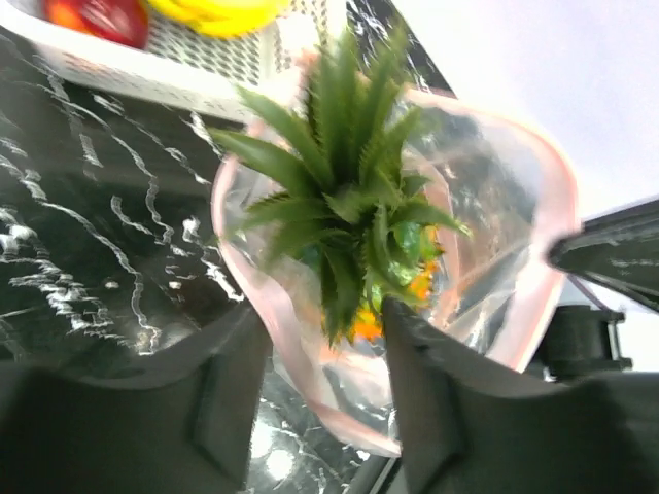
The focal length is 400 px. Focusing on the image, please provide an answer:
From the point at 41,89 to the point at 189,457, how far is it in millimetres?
375

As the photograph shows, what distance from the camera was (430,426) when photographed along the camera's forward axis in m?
0.07

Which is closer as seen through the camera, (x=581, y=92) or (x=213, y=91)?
(x=213, y=91)

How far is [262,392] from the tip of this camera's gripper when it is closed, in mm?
251

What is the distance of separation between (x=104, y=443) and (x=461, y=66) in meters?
0.71

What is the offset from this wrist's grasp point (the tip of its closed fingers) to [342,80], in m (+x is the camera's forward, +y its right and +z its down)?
(-0.014, 0.006, -0.077)

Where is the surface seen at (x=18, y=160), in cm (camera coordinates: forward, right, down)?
(30.7, -24.2, -7.0)

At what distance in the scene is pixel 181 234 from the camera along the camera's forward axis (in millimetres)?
359

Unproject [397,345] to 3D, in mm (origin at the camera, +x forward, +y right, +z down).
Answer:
(108, 18, 25)

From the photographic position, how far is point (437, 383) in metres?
0.07

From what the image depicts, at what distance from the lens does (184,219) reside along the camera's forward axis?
363 millimetres

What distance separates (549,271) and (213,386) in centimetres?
13.8

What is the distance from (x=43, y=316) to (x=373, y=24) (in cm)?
52.3

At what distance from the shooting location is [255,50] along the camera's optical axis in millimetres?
434

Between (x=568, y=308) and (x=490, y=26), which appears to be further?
(x=490, y=26)

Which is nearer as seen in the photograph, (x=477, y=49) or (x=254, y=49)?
(x=254, y=49)

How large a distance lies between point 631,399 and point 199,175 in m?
0.39

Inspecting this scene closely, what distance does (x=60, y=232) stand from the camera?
1.021ft

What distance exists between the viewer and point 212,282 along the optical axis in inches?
14.33

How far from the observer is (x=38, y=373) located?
3.6cm

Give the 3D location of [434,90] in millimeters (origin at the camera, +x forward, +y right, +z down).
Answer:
(592, 153, -238)

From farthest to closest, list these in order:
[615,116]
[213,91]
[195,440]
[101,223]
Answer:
1. [615,116]
2. [101,223]
3. [213,91]
4. [195,440]

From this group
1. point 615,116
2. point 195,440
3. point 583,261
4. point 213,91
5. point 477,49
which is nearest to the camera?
point 195,440

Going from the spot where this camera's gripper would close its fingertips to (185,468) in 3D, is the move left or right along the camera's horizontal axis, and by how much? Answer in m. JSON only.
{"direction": "left", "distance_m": 0.024}

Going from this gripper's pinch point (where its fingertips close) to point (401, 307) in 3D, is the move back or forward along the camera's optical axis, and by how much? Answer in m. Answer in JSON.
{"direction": "back", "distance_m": 0.021}

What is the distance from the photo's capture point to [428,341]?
0.10 m

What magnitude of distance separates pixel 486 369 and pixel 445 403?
0.02 m
